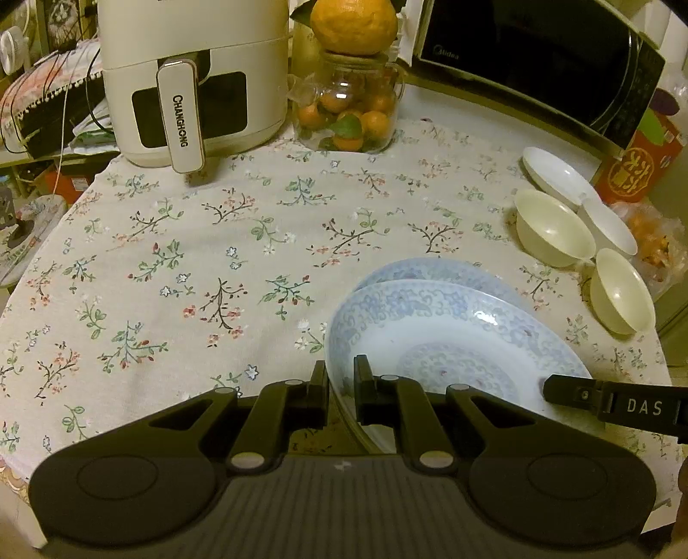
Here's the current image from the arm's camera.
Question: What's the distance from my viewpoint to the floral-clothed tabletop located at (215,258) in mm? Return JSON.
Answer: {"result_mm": 256}

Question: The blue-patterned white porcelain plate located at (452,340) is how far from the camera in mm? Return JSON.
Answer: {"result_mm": 201}

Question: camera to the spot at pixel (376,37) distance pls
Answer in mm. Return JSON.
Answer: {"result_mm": 259}

